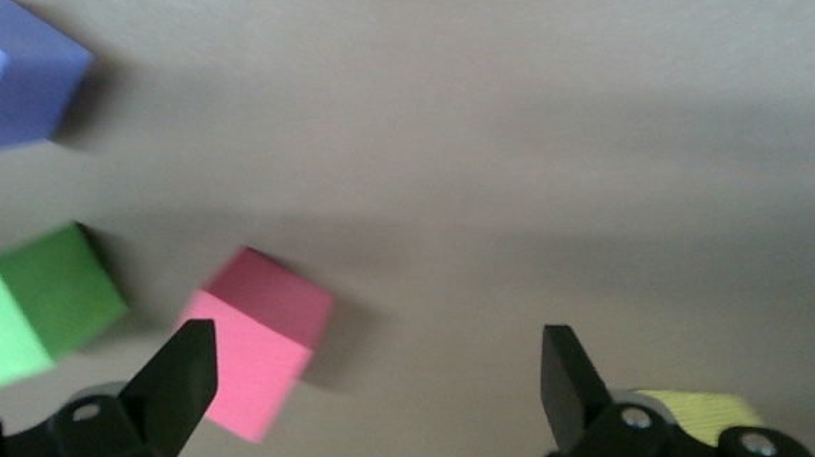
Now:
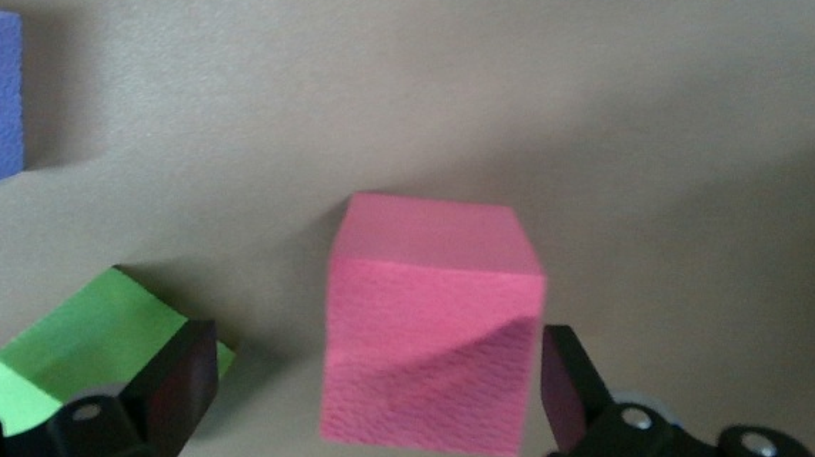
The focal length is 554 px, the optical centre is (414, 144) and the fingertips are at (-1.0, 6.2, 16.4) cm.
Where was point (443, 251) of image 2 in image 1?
[265, 310]
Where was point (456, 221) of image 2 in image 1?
[289, 292]
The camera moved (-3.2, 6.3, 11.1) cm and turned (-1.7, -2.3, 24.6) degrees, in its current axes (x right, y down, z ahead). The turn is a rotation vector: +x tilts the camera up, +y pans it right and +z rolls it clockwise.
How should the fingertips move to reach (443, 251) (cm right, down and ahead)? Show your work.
Same point in image 1: (265, 310)
Lens distortion: small
With the camera's turn undone = (265, 310) rotated by (1.7, 2.3, -24.6) degrees = (367, 333)
Disparity in y = 333 - 251 = 82 px
Pixels from centre = 333 - 144 = 189 px
Depth = (focal length * move down - pixels from centre * move ahead) / disparity = (554 * 6.3 - 189 * 11.1) / 82 = (3490.2 - 2097.9) / 82 = 1392.3 / 82 = 17.0 cm
Right of the camera = (x - centre x) * depth / focal length = (443 - 414) * 17.0 / 554 = 0.9 cm
Down from the camera = (y - centre y) * depth / focal length = (251 - 144) * 17.0 / 554 = 3.3 cm
From the fingertips = (right, down, depth) - fingertips = (0.9, 3.3, 17.0) - (-1.0, 6.2, 16.4) = (1.9, -2.9, 0.6) cm
If I closed now, would that point be between the fingertips? no
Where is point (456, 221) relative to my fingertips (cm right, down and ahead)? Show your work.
Same point in image 1: (289, 292)
Lens distortion: small
With the camera's turn undone = (289, 292) rotated by (1.7, 2.3, -24.6) degrees = (381, 307)
Disparity in y = 307 - 221 = 86 px
Pixels from centre = 307 - 144 = 163 px
Depth = (focal length * move down - pixels from centre * move ahead) / disparity = (554 * 6.3 - 163 * 11.1) / 86 = (3490.2 - 1809.3) / 86 = 1680.9 / 86 = 19.5 cm
Right of the camera = (x - centre x) * depth / focal length = (456 - 414) * 19.5 / 554 = 1.5 cm
Down from the camera = (y - centre y) * depth / focal length = (221 - 144) * 19.5 / 554 = 2.7 cm
From the fingertips = (right, down, depth) - fingertips = (1.5, 2.7, 19.5) - (-1.0, 6.2, 16.4) = (2.5, -3.5, 3.1) cm
If I closed now, would that point be between the fingertips? no
